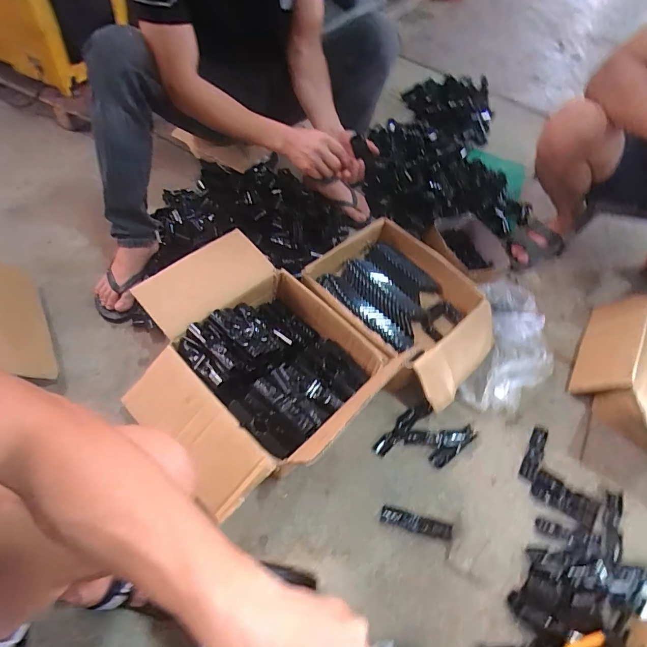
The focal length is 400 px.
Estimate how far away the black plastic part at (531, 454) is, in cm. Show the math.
Endpoints: (543, 427), (525, 480)
Real size ~ 11.8 cm
Size in pixels = sqrt((543 - 525)**2 + (480 - 427)**2) = 56 px
Depth = focal length * real size / size in pixels = 400 * 11.8 / 56 = 84.3 cm
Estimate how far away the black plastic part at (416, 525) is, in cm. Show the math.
Endpoints: (380, 513), (452, 534)
Real size ~ 14.2 cm
Size in pixels = sqrt((452 - 380)**2 + (534 - 513)**2) = 75 px
Depth = focal length * real size / size in pixels = 400 * 14.2 / 75 = 75.7 cm
